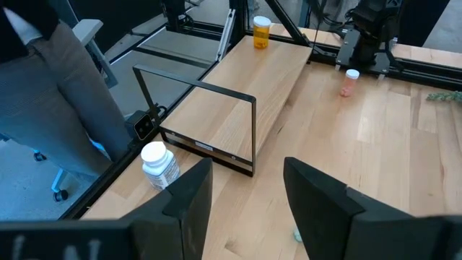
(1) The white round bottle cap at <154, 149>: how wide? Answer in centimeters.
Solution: 3.7 cm
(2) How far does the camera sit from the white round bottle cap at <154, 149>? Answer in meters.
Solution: 0.369 m
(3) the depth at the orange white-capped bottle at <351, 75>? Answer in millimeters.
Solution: 510 mm
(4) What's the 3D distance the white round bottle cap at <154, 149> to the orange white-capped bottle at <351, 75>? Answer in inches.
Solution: 17.2 in
